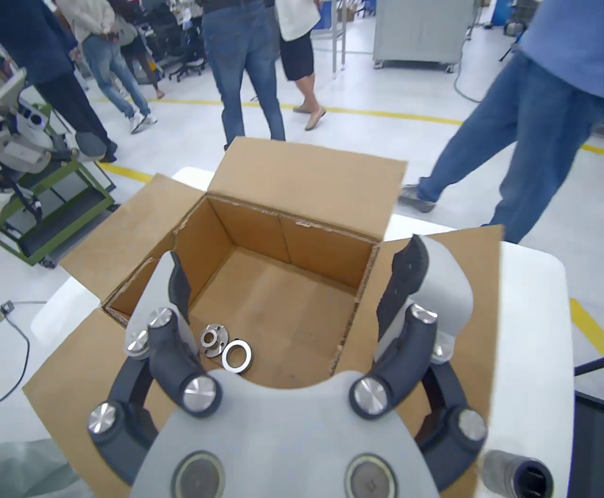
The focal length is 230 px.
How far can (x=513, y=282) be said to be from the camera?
0.383 m

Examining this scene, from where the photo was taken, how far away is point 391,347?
0.239 ft

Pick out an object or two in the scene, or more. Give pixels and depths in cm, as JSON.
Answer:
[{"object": "flanged hub", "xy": [213, 337], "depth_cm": 39.6}]

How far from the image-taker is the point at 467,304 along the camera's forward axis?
0.073 meters

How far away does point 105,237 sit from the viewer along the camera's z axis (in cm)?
35.2

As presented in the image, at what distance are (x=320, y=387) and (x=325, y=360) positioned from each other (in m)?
0.333

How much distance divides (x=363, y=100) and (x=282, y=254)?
245.9 cm

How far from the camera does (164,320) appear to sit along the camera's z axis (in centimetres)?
7.8

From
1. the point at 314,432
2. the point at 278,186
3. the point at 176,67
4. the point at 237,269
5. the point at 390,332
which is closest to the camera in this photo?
the point at 314,432

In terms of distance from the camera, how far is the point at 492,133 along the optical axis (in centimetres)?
83.5

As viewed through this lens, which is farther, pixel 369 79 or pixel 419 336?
pixel 369 79

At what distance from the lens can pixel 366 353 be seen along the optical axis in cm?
20.6

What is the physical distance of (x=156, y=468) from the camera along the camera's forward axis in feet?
0.147

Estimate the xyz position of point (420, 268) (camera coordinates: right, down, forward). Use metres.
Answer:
(0.047, 0.010, 0.081)

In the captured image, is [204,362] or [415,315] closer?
[415,315]

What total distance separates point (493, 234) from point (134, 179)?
2.376 m

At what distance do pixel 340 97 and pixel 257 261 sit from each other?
2532 millimetres

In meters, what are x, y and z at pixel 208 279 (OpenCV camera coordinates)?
(-0.178, 0.080, 0.463)
